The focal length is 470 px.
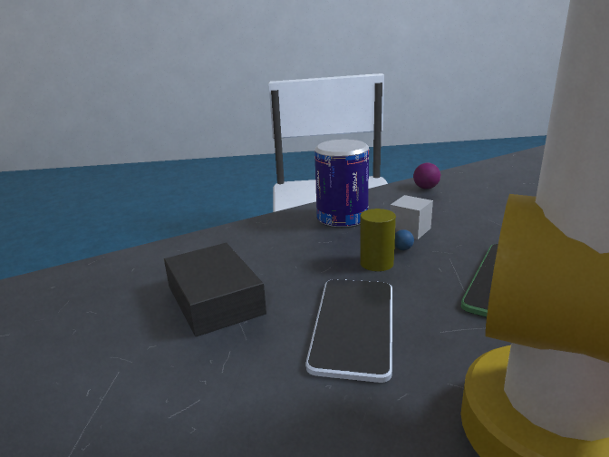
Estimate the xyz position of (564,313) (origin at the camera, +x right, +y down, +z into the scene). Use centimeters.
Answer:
(13.6, 4.4, 25.7)

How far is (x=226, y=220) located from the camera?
271.9 cm

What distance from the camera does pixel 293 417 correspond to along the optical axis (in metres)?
0.36

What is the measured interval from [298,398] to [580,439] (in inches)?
7.46

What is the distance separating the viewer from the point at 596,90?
23.7 cm

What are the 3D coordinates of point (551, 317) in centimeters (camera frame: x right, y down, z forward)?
(13.1, 4.8, 26.1)

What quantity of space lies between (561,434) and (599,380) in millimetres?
46

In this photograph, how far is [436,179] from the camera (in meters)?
0.77

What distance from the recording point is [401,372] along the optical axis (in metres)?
0.40

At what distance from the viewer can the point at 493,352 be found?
0.37 metres

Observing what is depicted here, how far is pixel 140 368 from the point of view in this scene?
0.41m

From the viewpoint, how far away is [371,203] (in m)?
0.75

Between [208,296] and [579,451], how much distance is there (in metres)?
0.31

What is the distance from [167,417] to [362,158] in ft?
1.33

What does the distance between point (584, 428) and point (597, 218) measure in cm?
13.3

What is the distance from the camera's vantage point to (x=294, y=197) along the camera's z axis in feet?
5.67

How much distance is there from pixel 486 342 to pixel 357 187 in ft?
0.91

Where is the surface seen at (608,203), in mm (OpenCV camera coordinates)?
(150, -12, 244)
